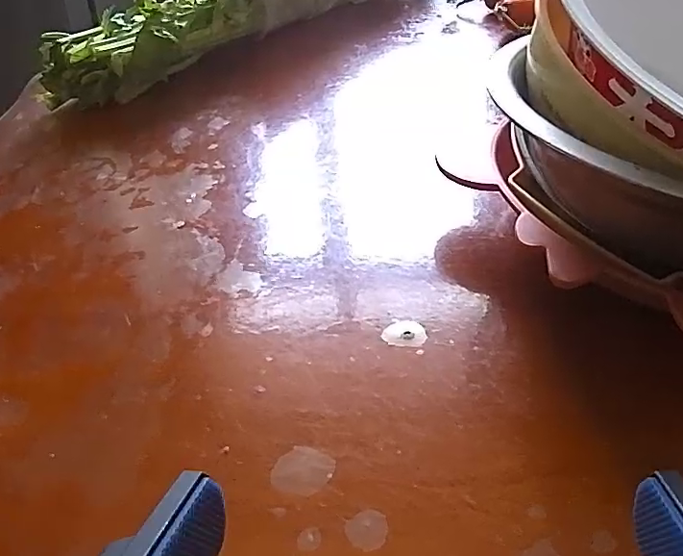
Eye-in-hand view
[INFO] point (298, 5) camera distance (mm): 440
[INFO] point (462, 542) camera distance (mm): 137
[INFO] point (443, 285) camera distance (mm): 210
